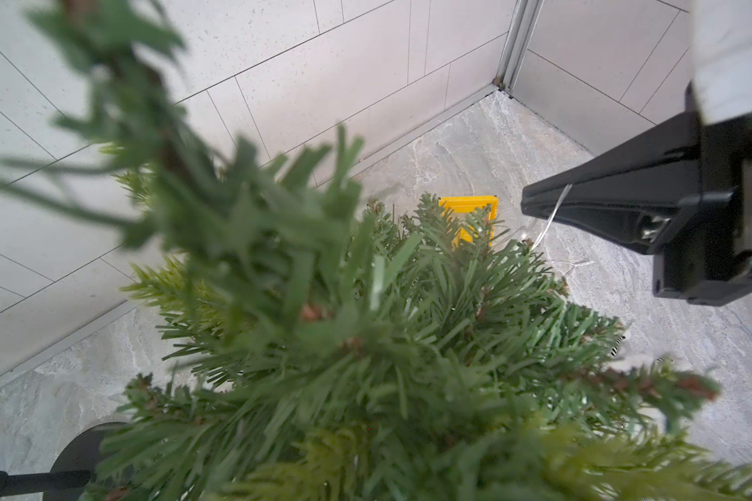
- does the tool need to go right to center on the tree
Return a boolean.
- True
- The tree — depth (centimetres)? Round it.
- Seen from the camera, the tree lies at a depth of 7cm.
